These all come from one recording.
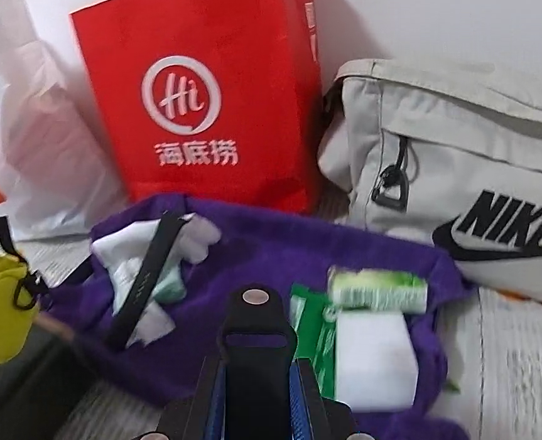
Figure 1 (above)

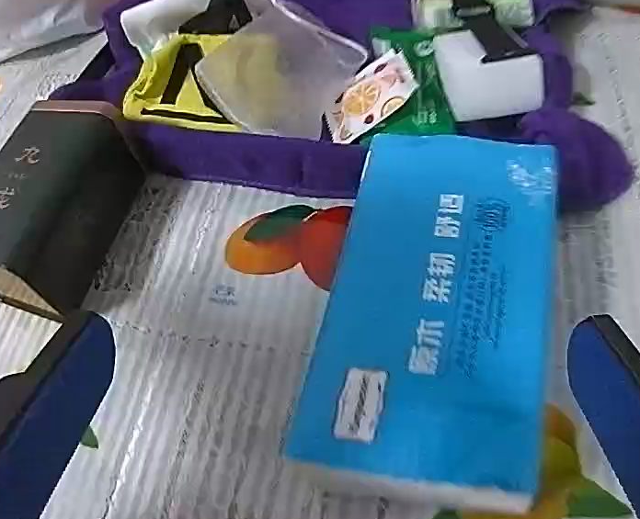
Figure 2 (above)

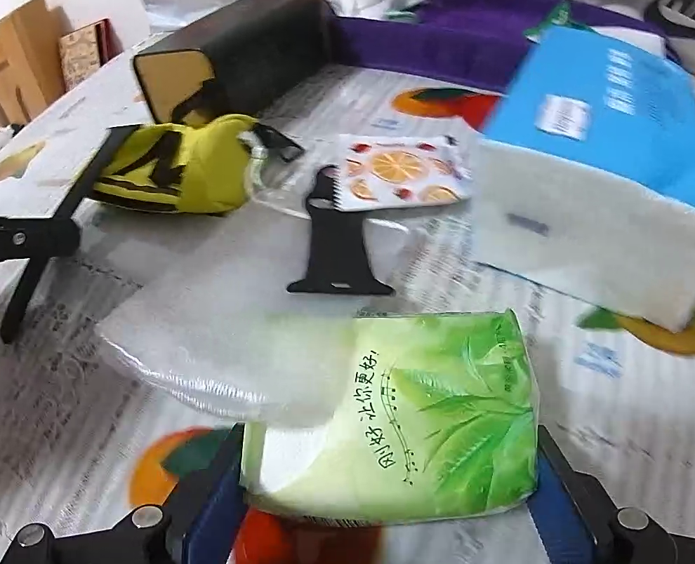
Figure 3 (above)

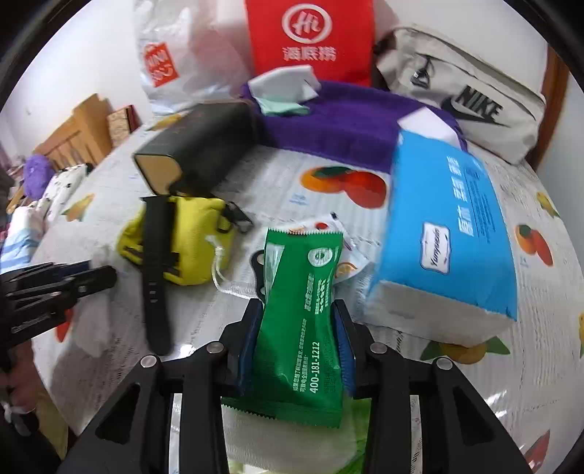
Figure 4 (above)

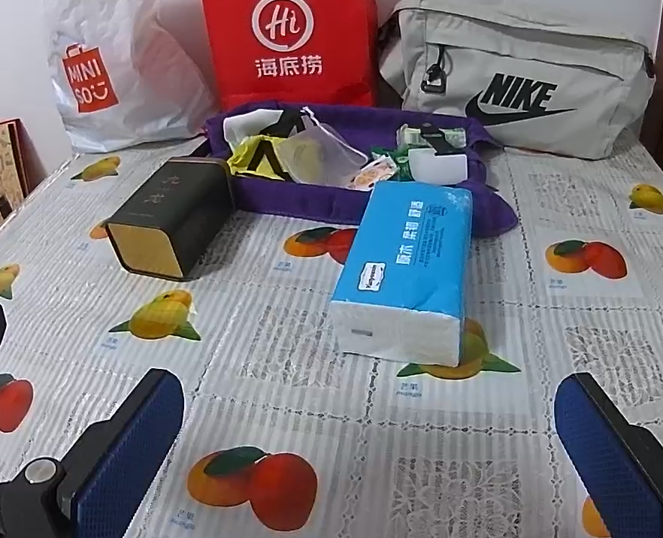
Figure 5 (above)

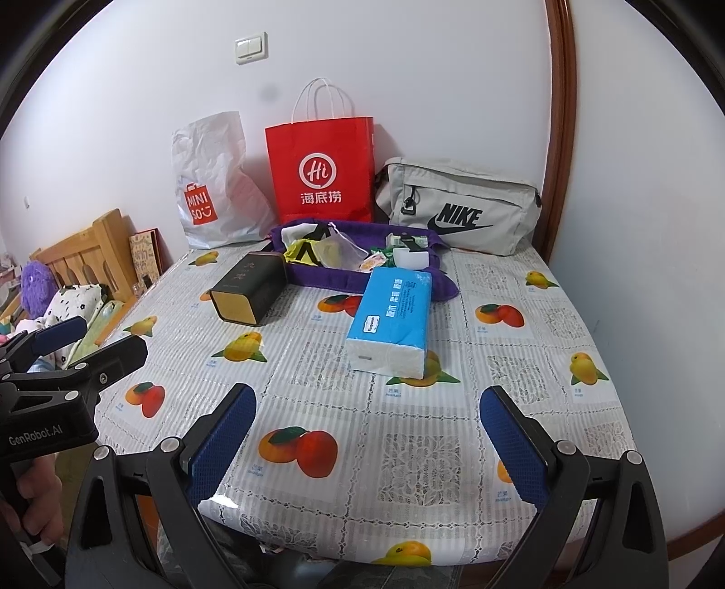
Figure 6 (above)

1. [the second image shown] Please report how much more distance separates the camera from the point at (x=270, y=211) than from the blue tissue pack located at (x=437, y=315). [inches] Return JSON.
{"estimate_in": 4.8}
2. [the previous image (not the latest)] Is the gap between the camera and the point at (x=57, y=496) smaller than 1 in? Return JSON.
{"estimate": false}
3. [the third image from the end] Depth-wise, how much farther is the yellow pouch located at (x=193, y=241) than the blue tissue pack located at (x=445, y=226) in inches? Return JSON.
{"estimate_in": 1.7}
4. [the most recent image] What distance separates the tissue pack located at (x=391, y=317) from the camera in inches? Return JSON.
{"estimate_in": 12.7}
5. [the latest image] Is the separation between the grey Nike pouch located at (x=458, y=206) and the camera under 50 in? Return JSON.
{"estimate": true}
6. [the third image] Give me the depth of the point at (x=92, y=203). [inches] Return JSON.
{"estimate_in": 9.0}
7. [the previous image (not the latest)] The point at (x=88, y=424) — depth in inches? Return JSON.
{"estimate_in": 12.0}
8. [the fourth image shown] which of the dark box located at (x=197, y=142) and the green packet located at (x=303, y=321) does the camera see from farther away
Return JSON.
{"estimate": "dark box"}
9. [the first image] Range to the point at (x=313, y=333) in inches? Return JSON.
{"estimate_in": 11.4}
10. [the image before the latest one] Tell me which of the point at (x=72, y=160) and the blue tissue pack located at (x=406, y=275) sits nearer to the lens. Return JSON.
{"estimate": "blue tissue pack located at (x=406, y=275)"}
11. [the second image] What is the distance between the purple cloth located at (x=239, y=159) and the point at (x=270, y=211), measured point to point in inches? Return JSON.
{"estimate_in": 1.4}
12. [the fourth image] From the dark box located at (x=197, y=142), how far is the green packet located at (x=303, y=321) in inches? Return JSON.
{"estimate_in": 6.4}
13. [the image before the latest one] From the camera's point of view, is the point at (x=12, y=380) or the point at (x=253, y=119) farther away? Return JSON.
{"estimate": "point at (x=253, y=119)"}
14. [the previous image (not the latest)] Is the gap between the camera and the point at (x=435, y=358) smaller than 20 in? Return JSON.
{"estimate": true}
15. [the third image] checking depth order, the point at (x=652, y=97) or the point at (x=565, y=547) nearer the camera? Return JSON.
{"estimate": "point at (x=565, y=547)"}
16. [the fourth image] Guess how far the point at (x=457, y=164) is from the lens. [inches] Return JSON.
{"estimate_in": 5.0}
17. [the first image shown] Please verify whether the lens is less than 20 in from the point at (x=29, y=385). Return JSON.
{"estimate": true}
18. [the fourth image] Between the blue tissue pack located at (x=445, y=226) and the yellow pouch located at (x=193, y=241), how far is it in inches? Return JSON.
{"estimate_in": 6.0}
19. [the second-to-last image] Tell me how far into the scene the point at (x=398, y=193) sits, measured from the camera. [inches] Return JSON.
{"estimate_in": 15.4}
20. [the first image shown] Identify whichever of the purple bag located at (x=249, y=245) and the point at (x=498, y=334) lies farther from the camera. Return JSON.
{"estimate": "purple bag located at (x=249, y=245)"}
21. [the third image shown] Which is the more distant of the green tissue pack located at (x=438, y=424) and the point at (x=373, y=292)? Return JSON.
{"estimate": "point at (x=373, y=292)"}
